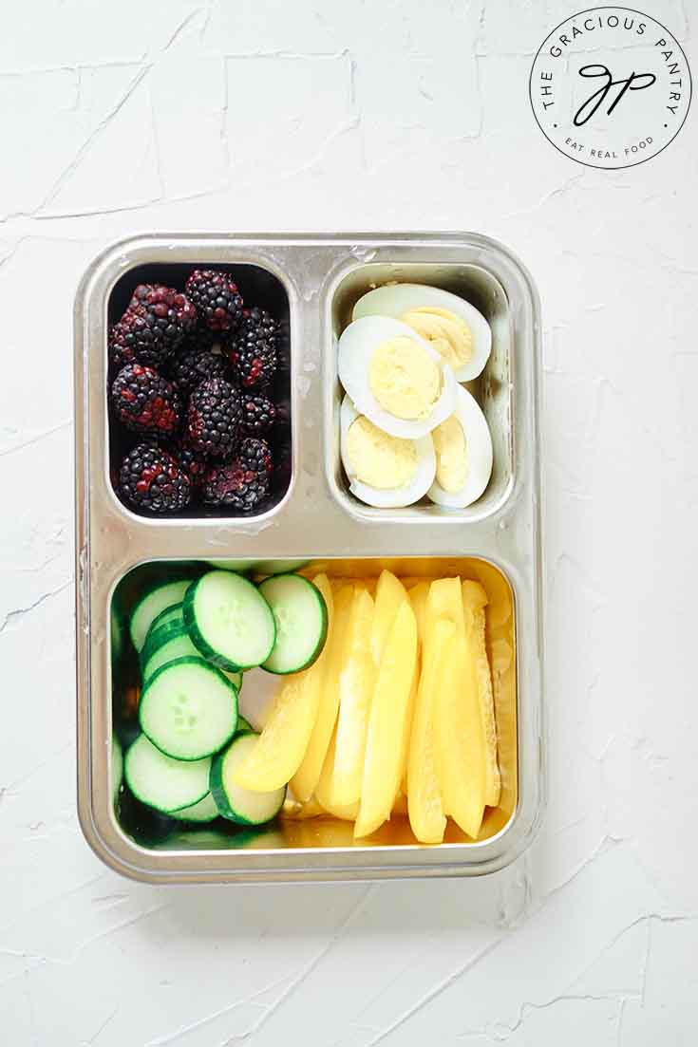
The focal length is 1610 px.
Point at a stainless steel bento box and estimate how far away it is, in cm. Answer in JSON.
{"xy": [327, 537], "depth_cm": 53.8}
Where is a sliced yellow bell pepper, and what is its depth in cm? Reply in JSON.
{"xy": [387, 722], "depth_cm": 54.1}
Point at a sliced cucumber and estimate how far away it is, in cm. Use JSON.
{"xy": [189, 709], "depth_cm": 54.3}
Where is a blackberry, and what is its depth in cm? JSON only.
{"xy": [151, 326], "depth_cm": 52.8}
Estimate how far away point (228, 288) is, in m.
0.534
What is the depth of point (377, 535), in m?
0.540
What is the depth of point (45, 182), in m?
0.587
